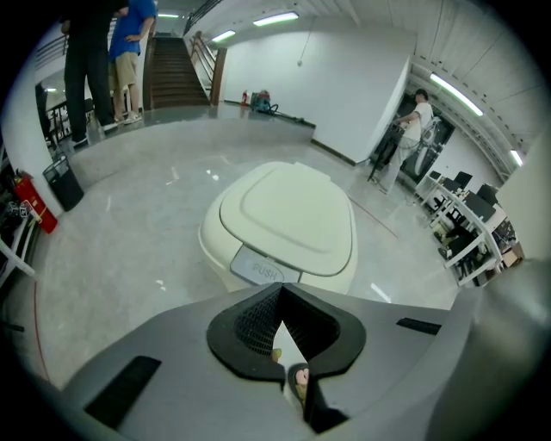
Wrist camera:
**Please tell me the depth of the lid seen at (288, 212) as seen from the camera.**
14cm

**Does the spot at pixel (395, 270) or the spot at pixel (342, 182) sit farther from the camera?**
the spot at pixel (342, 182)

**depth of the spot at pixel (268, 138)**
164cm

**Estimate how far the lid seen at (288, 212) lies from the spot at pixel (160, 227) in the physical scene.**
65cm

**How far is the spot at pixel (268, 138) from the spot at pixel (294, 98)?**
163cm

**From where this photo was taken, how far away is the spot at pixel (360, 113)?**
162cm

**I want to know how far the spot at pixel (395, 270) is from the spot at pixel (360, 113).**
242cm

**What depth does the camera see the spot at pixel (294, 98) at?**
218cm

